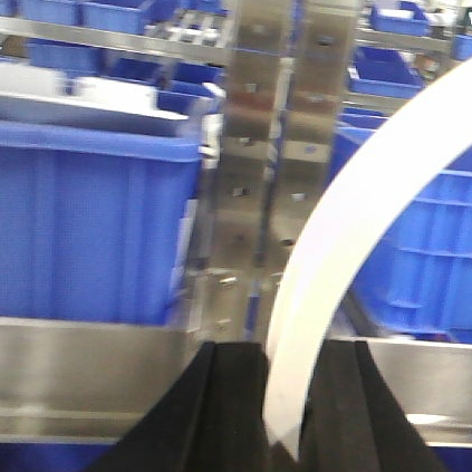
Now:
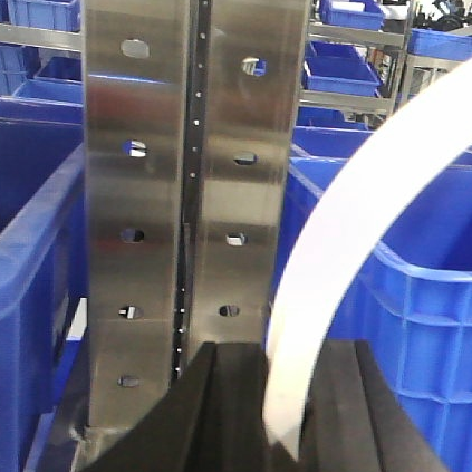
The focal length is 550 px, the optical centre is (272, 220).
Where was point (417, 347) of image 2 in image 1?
[414, 217]
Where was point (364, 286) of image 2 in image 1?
hidden
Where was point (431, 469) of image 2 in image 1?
on the gripper
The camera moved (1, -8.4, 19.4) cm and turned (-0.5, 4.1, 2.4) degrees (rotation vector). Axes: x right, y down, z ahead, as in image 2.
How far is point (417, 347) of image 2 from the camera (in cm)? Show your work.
Same point in image 1: (414, 217)
Lens distortion: small
Corrected for the turn = (414, 217) rotated by (0.5, -4.1, -2.4) degrees = (372, 207)
Shift in y = 207 - 347 = -140 px
Pixels from centre = 207 - 220 = -13 px
Depth = (focal length * move down - pixels from centre * move ahead) / shift = (550 * (-8.4) - (-13) * 19.4) / (-140) = (-4620 - (-252.2)) / (-140) = -4367.8 / (-140) = 31.2 cm
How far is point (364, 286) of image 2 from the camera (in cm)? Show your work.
Same point in image 1: hidden, so can't triangulate
Estimated depth ~ 35.2 cm
